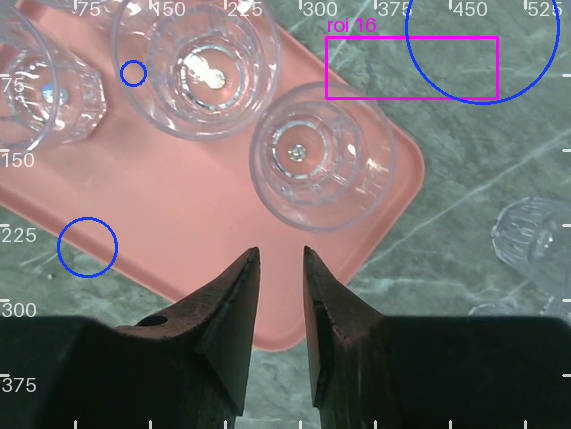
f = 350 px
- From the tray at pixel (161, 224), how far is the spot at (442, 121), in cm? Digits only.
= 24.8
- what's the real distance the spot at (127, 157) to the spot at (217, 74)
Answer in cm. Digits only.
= 9.3
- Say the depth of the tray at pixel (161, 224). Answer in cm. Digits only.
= 28.0
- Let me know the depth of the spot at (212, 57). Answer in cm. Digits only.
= 25.6
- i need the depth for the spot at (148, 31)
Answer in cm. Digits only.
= 24.5
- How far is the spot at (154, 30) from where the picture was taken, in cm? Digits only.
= 24.5
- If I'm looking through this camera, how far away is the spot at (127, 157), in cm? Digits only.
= 26.4
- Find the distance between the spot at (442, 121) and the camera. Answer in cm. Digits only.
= 29.6
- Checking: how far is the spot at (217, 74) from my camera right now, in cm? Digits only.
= 25.9
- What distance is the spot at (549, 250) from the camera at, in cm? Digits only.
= 34.3
